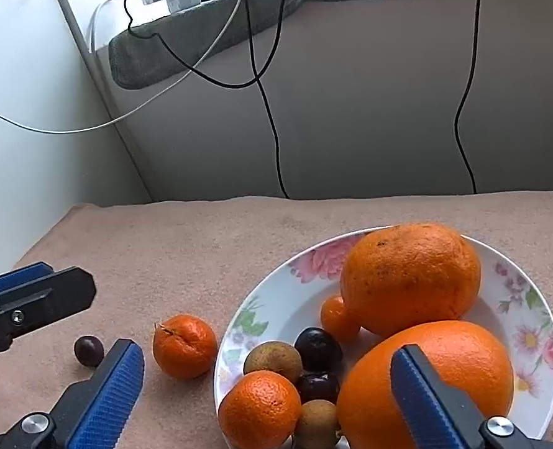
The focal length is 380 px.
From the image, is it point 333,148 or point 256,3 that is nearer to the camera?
point 256,3

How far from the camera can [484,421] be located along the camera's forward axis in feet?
0.229

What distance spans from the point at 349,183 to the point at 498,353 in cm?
37.4

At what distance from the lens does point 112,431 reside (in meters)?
0.078

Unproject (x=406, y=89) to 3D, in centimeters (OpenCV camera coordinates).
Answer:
(14.2, -14.9, 38.6)

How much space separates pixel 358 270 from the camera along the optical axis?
0.575 ft

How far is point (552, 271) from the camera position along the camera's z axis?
207 mm

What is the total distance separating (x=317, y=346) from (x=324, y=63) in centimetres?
32.1

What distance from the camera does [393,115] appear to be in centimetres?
40.9

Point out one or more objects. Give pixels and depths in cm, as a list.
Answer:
- flowered plate (535,302): 16.5 cm
- mandarin (258,410): 13.7 cm
- dark little fruit (88,349): 25.1 cm

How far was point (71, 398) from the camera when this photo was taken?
7.5 centimetres

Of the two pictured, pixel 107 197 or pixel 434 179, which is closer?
pixel 434 179

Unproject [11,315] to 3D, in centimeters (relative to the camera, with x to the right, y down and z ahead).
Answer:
(-9.8, 3.2, 11.4)

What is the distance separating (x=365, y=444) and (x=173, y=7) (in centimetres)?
53.5

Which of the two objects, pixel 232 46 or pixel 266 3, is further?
pixel 232 46

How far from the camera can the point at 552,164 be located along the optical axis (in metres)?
0.368

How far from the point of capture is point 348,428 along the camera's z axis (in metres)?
0.133

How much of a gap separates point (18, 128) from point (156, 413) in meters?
0.405
